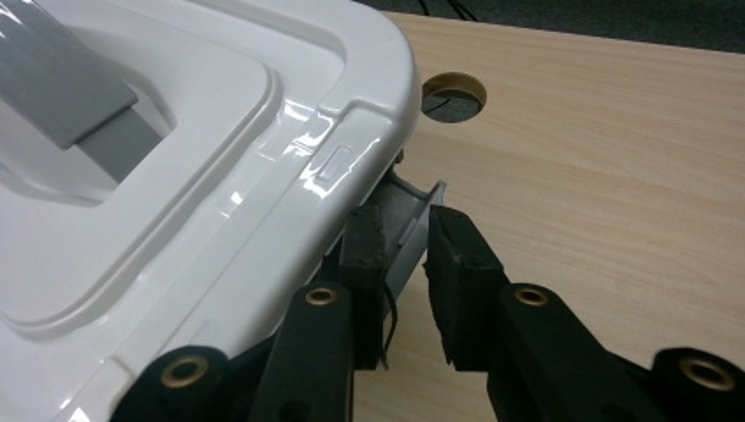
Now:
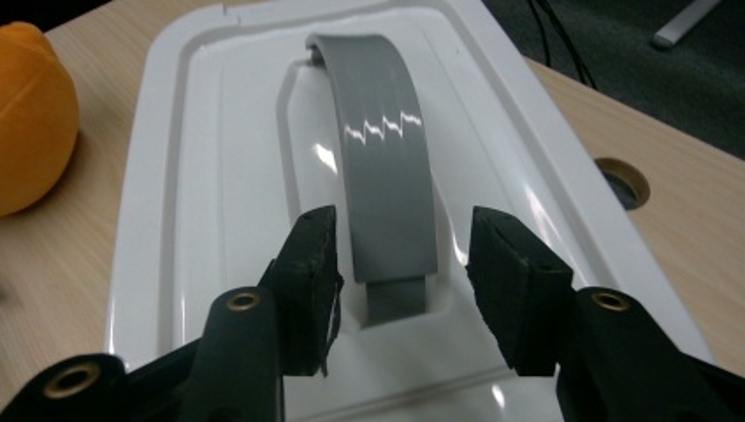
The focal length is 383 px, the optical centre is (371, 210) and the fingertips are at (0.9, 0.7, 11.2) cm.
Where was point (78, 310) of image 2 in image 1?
out of view
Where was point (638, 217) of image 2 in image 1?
[478, 120]
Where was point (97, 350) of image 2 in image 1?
out of view
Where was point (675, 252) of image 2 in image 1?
[522, 142]
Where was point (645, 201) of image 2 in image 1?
[484, 104]
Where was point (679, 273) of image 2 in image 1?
[529, 161]
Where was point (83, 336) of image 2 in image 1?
out of view
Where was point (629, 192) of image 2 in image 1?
[475, 101]
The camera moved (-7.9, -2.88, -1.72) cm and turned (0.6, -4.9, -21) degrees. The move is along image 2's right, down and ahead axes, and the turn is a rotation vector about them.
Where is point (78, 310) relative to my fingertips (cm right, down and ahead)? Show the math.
In image 1: out of view, so can't triangulate
Depth by eye ≈ 25.5 cm
Right of the camera ≈ -19.8 cm
Down from the camera ≈ 6.7 cm
From the fingertips = (right, down, depth) - fingertips = (-19.8, 6.7, 25.5) - (0.9, 0.7, 11.2) = (-20.7, 6.0, 14.3) cm
Between the fingers? no
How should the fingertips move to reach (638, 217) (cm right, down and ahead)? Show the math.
In image 1: (478, 120)
Lens distortion: small
With the camera's turn undone = (478, 120) rotated by (-0.6, 4.9, 21) degrees = (539, 173)
Parallax in x = 539 - 638 = -99 px
Pixels from centre = 539 - 371 = 168 px
Depth = (focal length * move right - pixels from centre * move ahead) / parallax = (383 * (-7.9) - 168 * (-1.72)) / (-99) = (-3025.7 - (-288.96)) / (-99) = -2736.74 / (-99) = 27.6 cm
Right of the camera ≈ 19.4 cm
Down from the camera ≈ 0.5 cm
From the fingertips = (right, down, depth) - fingertips = (19.4, 0.5, 27.6) - (0.9, 0.7, 11.2) = (18.5, -0.2, 16.4) cm
Between the fingers? no
